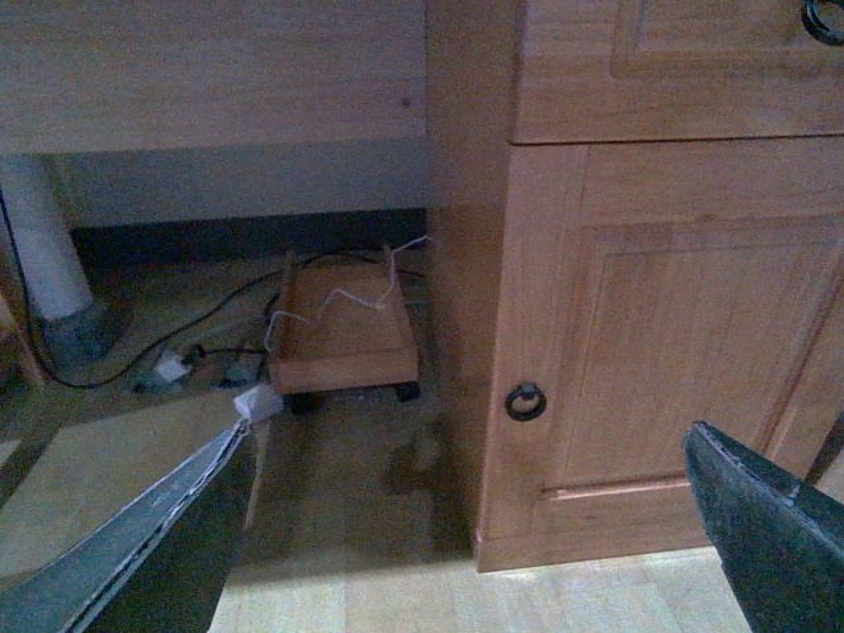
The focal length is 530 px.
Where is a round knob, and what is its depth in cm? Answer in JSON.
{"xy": [525, 402], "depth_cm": 50.9}
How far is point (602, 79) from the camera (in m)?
0.355
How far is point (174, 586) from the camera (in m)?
0.074
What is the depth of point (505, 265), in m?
0.425
